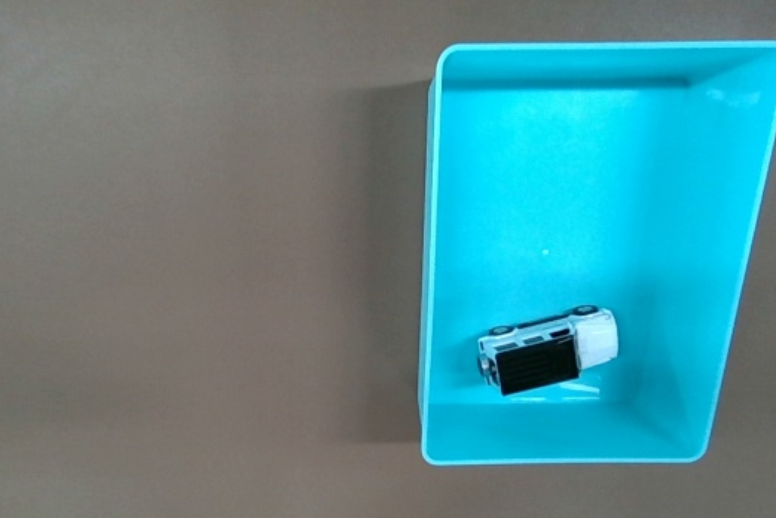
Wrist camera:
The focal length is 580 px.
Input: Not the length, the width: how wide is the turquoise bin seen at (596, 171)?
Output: roughly 24.4 cm
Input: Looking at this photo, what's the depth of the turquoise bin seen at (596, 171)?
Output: roughly 50.7 cm
